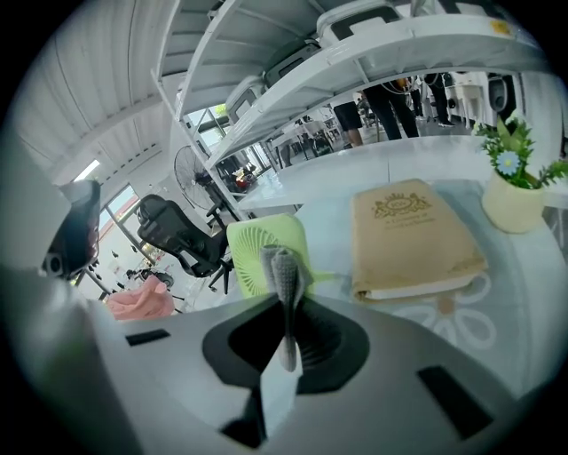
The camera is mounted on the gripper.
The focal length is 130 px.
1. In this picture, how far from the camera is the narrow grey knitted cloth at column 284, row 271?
I'd estimate 4in.
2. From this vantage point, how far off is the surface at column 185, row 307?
Maybe 55in.
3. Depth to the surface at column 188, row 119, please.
It's about 110in away.
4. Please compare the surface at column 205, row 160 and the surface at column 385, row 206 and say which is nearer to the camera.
The closer one is the surface at column 385, row 206.
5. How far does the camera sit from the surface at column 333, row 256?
I'd estimate 9in.
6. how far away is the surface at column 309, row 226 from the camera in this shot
It's about 14in away.
